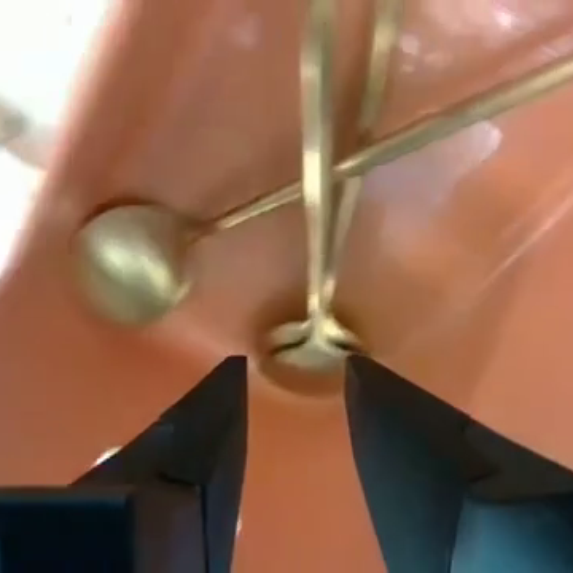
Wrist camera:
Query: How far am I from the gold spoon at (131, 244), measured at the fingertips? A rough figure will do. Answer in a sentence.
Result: Right now, the gold spoon at (131, 244) is 8 centimeters from the gripper tips.
